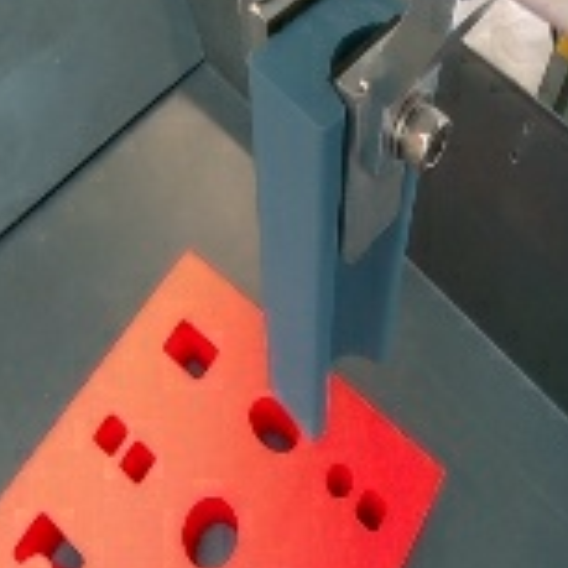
Could you check if point [24, 154] is closer to the camera than 31 cm? (yes/no)
Answer: no
Point [254, 547] — depth? Use cm.
Answer: 36.5 cm
what's the real distance point [254, 547] to point [380, 9]
Use cm.
Answer: 29.5 cm
Please report the distance between the lens and point [480, 402]. Use cm.
Answer: 45.6 cm
Point [61, 488] and point [380, 9]: which of them is farther from the lens?
Answer: point [61, 488]
Could you tell me how far apart point [61, 488] and point [24, 154] really are? Use cm.
Answer: 24.9 cm
how far point [543, 295] from point [480, 402]
Use cm.
Answer: 8.0 cm
Of point [321, 53] and point [543, 295], is the latter farther from the camera? (yes/no)
Answer: yes
